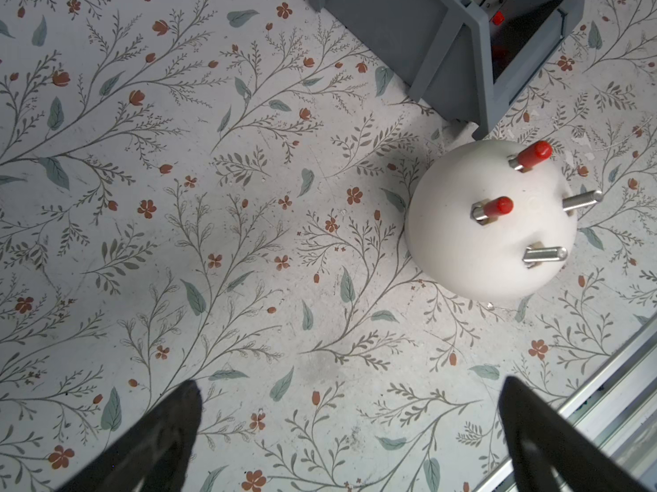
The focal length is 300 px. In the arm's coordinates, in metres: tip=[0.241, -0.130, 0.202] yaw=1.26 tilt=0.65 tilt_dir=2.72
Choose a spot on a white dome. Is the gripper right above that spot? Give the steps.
White dome: pixel (490, 237)
Going straight down, the gripper lands at: (329, 319)
Offset right in the image ≈ 0.098 m
Offset up in the image ≈ 0.058 m
Image right, in the arm's axes = (cos(yaw), sin(yaw)) = (cos(1.26), sin(1.26)) = (0.306, 0.952)
Image up, in the arm's axes = (-sin(yaw), cos(yaw)) = (-0.952, 0.306)
Move = offset right × image right + offset up × image up = 0.098 × (0.306, 0.952) + 0.058 × (-0.952, 0.306) = (-0.025, 0.111) m
Target = tip + move = (0.241, -0.130) + (-0.025, 0.111) = (0.216, -0.019) m
Distance to move = √((-0.025)² + 0.111²) = 0.114 m
Lined up (within 0.02 m)? 0.114 ≥ 0.02, so no
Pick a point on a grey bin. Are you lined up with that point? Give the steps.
Grey bin: pixel (385, 20)
Going straight down, the gripper lands at: (329, 319)
Offset right in the image ≈ 0.047 m
Offset up in the image ≈ 0.247 m
Image right, in the arm's axes = (cos(yaw), sin(yaw)) = (cos(1.26), sin(1.26)) = (0.306, 0.952)
Image up, in the arm's axes = (-sin(yaw), cos(yaw)) = (-0.952, 0.306)
Move = offset right × image right + offset up × image up = 0.047 × (0.306, 0.952) + 0.247 × (-0.952, 0.306) = (-0.221, 0.120) m
Target = tip + move = (0.241, -0.130) + (-0.221, 0.120) = (0.020, -0.010) m
Distance to move = √((-0.221)² + 0.120²) = 0.251 m
Lined up (within 0.02 m)? 0.251 ≥ 0.02, so no
